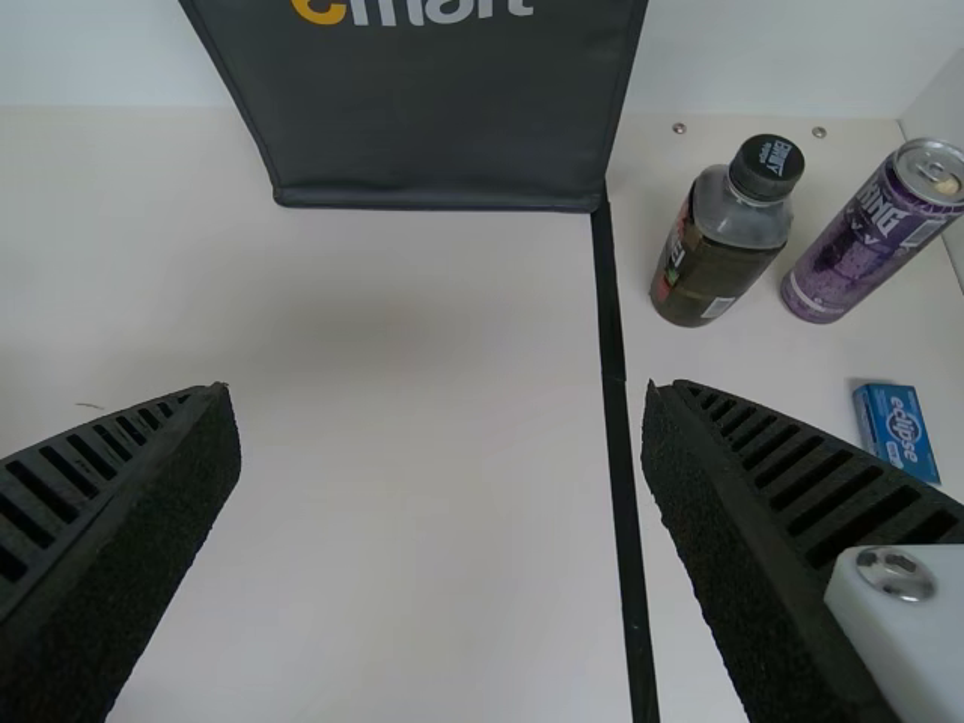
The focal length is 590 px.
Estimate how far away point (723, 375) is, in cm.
47.5
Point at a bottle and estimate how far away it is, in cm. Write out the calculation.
Pixel: (723, 234)
Endpoints: (682, 209), (777, 253)
Size in pixels = √((777 − 682)² + (253 − 209)²) = 105 px
Real size ≈ 6.9 cm
Distance from the camera = focal length × real size ÷ size in pixels = 590 × 6.9 ÷ 105 = 38.8 cm
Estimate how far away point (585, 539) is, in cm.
42.1
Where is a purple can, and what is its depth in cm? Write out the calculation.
Pixel: (874, 234)
Endpoints: (849, 201), (906, 262)
Size in pixels = √((906 − 849)² + (262 − 201)²) = 83 px
Real size ≈ 5.6 cm
Distance from the camera = focal length × real size ÷ size in pixels = 590 × 5.6 ÷ 83 = 39.8 cm
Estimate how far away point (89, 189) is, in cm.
54.6
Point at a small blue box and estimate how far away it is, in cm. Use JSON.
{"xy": [898, 433], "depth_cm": 43.6}
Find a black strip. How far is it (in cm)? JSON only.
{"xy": [616, 405], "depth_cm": 46.4}
